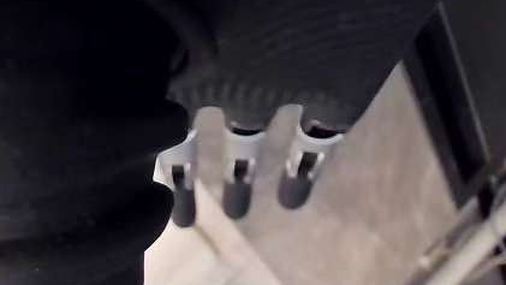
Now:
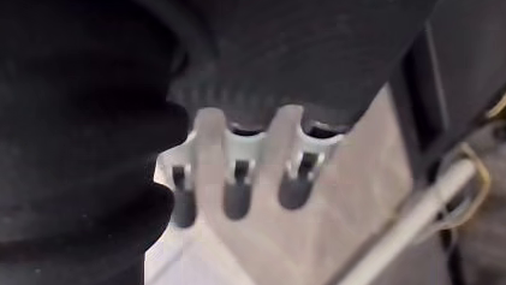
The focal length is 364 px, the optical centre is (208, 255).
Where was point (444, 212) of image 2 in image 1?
[501, 246]
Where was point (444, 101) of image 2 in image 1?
[483, 134]
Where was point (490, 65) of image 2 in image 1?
out of view
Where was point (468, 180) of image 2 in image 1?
out of view
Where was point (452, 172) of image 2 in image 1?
out of view
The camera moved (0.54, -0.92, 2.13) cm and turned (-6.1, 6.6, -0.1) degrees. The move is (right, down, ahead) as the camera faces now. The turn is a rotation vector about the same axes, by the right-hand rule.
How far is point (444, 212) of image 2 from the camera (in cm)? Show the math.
Same point in image 1: (501, 246)
Lens distortion: small
With the camera's turn undone = (501, 246) rotated by (6.1, -6.6, 0.1) degrees = (439, 210)
Parallax in x = 439 − 444 = -5 px, too small to triangulate
Depth by eye ≈ 95.0 cm
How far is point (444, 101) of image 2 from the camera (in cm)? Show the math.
Same point in image 1: (483, 134)
Lens distortion: small
With the camera's turn undone = (483, 134) rotated by (6.1, -6.6, 0.1) degrees = (432, 101)
Parallax in x = 432 − 444 = -12 px
Pixels from centre = 432 − 208 = 224 px
Depth = (focal length × move right − pixels from centre × move ahead) ÷ parallax = (364 × 0.54 − 224 × 2.13) ÷ (-12) = (196.56 − 477.12) ÷ (-12) = -280.56 ÷ (-12) = 23.4 cm
